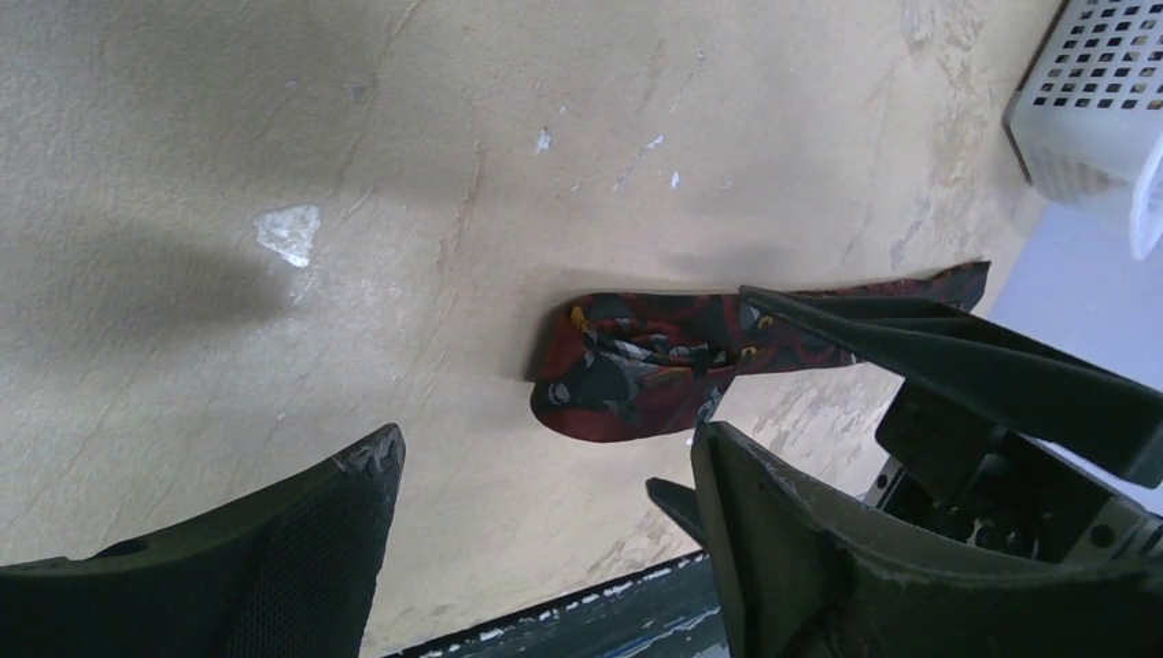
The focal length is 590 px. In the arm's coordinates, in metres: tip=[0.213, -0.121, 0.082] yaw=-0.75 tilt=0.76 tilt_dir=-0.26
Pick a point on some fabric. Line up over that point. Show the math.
Fabric: at (648, 355)
Going straight down, the gripper lands at: (424, 326)
Error right in the image ~ 0.063 m
Error up in the image ~ -0.015 m
Image right, in the arm's axes = (cos(yaw), sin(yaw)) = (cos(-0.75), sin(-0.75)) = (0.732, -0.682)
Image up, in the arm's axes = (-sin(yaw), cos(yaw)) = (0.682, 0.732)
Move = error right * image right + error up * image up = 0.063 * (0.732, -0.682) + (-0.015) * (0.682, 0.732) = (0.036, -0.054) m
Target = tip + move = (0.213, -0.121) + (0.036, -0.054) = (0.249, -0.175) m
Length of the move = sqrt(0.036**2 + (-0.054)**2) = 0.065 m
Already lined up (within 0.02 m)? 0.065 >= 0.02, so no
